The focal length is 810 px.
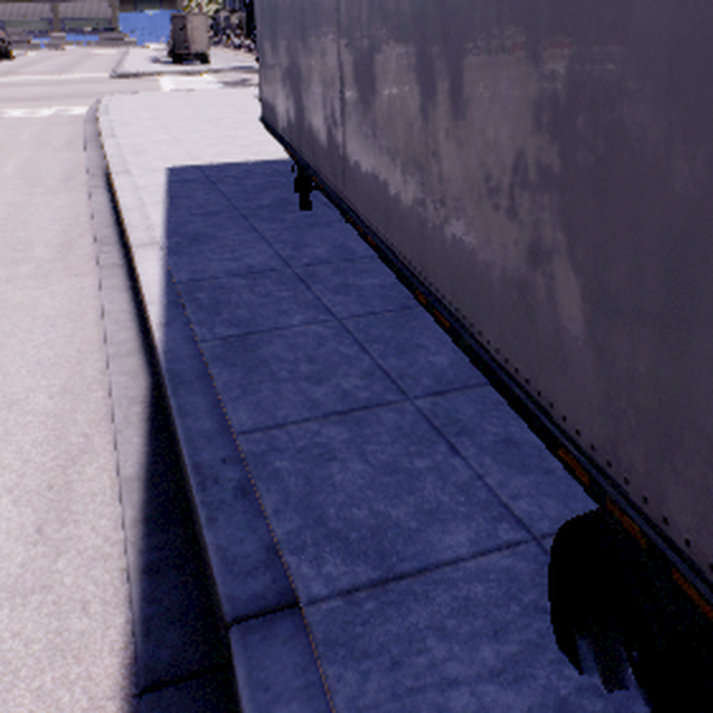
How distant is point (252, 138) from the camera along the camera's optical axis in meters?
18.8

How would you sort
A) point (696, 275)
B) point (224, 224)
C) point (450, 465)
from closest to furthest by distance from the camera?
point (696, 275), point (450, 465), point (224, 224)

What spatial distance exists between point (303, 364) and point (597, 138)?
13.8 ft

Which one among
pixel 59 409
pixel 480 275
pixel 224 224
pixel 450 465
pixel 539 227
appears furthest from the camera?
pixel 224 224

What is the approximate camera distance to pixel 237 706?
384cm

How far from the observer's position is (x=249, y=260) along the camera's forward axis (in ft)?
30.8

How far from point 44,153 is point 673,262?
1951 cm

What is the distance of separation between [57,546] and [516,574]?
2658 millimetres

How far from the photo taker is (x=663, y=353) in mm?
2504

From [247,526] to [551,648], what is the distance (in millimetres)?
1722

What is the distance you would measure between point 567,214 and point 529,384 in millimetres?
913

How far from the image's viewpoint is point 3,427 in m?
6.50

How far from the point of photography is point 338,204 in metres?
7.53

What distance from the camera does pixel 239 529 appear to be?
462cm

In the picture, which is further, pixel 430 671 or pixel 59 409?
pixel 59 409

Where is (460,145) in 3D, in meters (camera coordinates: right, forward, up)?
(0.55, 4.06, 1.10)

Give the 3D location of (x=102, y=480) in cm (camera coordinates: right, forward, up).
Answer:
(-164, 572, -75)

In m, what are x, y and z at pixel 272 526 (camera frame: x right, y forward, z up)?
(-0.43, 4.66, -0.87)

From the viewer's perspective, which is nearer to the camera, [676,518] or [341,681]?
[676,518]

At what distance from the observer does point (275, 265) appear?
9.15 metres

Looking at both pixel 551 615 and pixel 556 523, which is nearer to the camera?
pixel 551 615

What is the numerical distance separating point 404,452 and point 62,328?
4561 mm

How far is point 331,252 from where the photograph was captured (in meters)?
9.53
